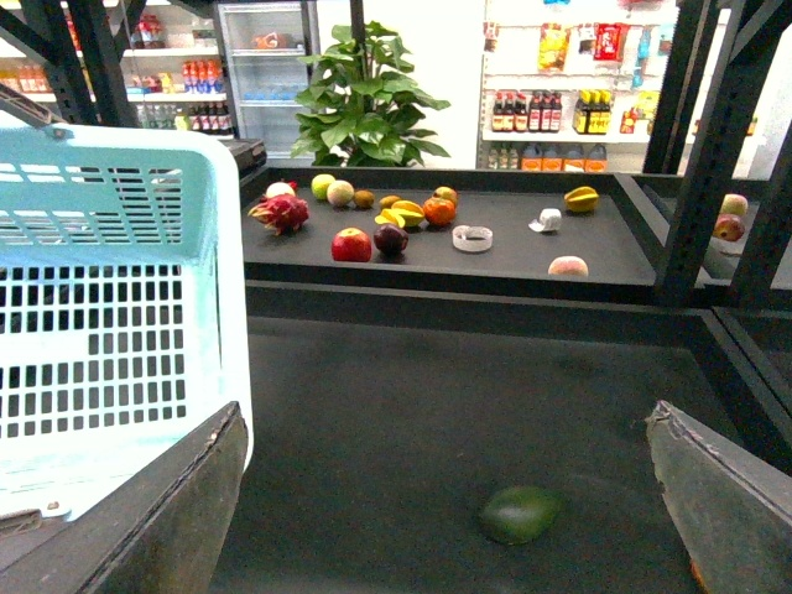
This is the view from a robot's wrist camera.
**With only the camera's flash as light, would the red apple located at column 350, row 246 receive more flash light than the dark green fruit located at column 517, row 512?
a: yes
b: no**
b

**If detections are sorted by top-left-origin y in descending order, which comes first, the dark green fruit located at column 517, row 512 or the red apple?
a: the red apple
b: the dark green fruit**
b

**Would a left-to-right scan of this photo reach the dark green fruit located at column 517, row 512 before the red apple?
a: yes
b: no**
b

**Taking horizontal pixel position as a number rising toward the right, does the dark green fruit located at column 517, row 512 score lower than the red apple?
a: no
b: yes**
a

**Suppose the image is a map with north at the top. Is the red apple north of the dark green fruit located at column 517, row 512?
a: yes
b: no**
a

